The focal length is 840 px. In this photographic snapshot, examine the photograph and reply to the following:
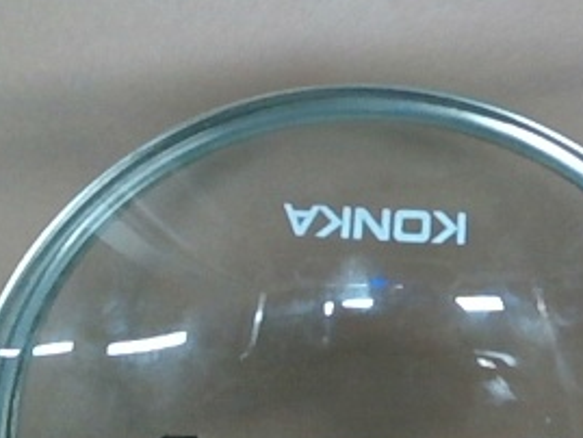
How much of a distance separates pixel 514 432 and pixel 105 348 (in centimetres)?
11.1

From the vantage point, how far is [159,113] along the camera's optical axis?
24.1cm

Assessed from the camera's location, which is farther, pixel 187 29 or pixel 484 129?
pixel 187 29

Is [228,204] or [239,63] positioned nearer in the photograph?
[228,204]

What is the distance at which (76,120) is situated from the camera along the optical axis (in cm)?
24.3

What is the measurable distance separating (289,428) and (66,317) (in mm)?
69

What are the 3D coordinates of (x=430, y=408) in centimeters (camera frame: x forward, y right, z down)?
(23.7, 3.9, 5.3)

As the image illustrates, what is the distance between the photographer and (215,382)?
22.9 cm

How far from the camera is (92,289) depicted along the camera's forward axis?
213 mm

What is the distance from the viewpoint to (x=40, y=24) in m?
0.236

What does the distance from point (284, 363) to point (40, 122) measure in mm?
95

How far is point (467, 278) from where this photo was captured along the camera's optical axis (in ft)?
0.720

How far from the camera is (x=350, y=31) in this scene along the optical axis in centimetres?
23.2

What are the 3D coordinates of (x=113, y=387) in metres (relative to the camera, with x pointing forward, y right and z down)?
(0.223, -0.044, 0.042)

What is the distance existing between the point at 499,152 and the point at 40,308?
0.365 ft

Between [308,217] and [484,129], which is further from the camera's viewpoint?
[308,217]

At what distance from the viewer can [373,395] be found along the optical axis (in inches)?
9.38

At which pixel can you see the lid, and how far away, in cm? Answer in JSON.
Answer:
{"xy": [365, 282], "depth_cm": 22.5}
